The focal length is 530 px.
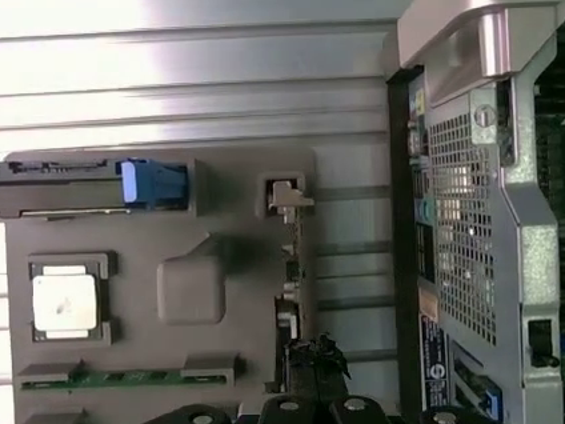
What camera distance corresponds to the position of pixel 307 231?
38.1 centimetres

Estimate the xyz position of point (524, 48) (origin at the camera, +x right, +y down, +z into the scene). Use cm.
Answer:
(9.9, -6.7, 21.1)

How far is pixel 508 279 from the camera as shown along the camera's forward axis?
0.728 ft

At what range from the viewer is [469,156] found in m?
0.259

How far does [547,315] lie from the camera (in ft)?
0.700

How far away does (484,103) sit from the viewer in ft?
0.744

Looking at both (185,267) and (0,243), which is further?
(0,243)

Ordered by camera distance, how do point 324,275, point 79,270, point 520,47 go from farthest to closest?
point 324,275 → point 79,270 → point 520,47

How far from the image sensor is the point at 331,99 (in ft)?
1.232

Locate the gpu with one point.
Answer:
[295, 334]

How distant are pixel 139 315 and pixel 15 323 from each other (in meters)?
0.087

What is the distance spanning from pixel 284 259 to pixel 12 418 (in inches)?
9.04

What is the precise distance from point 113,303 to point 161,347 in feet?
0.152

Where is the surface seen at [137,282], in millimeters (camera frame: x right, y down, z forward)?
(-102, 49, 373)

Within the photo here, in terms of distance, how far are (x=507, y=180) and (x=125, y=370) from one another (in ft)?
0.940

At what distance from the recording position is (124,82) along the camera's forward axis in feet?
1.223

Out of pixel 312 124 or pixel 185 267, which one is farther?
pixel 312 124

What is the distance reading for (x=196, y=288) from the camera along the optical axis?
0.233m
